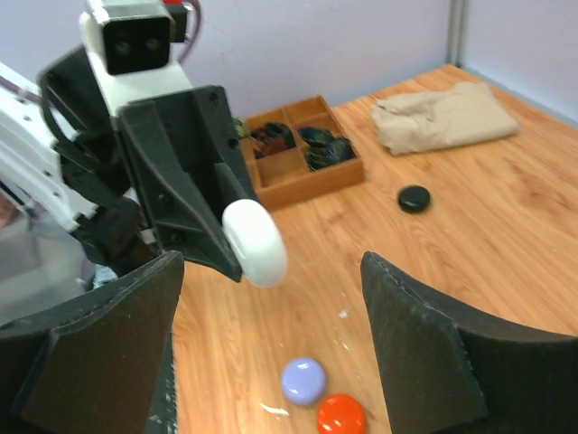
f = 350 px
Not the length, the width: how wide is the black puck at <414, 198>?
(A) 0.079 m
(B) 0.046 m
B

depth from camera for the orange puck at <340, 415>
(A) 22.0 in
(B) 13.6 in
B

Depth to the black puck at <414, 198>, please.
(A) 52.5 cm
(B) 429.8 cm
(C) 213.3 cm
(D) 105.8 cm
A

